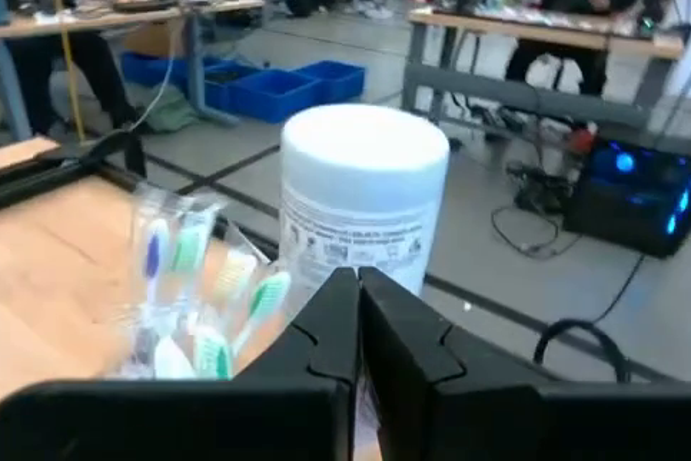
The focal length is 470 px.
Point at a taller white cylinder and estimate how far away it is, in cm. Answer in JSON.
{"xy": [362, 151], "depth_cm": 26.6}
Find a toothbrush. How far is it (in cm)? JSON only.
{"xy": [271, 291], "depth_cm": 23.6}
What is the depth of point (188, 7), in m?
2.500
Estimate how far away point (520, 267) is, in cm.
192.1
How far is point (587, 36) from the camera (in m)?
2.049
